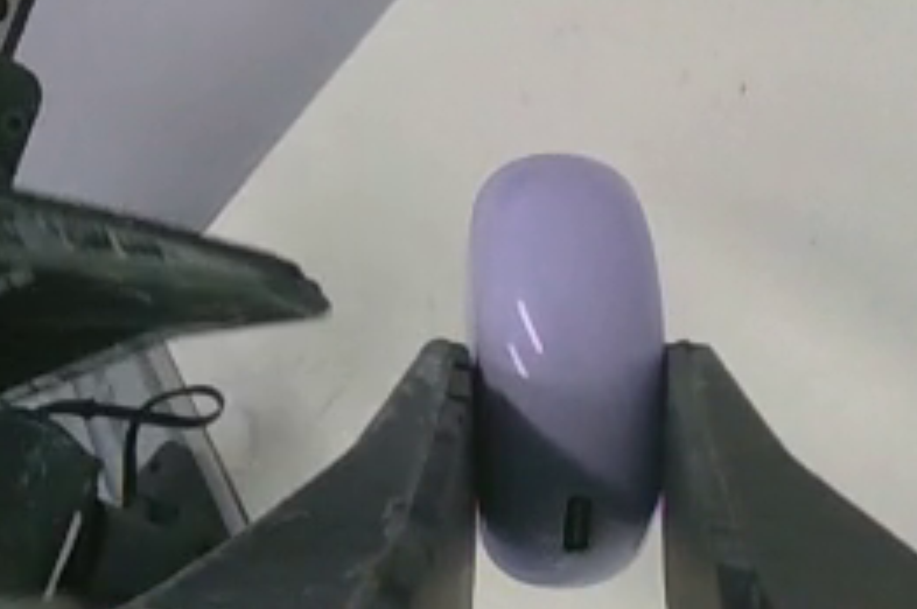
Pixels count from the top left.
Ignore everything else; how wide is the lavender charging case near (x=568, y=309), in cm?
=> Approx. 1.9 centimeters.
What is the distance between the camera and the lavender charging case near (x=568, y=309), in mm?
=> Approx. 137 millimeters.
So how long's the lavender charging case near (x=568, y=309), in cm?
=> Approx. 4.7 centimeters.
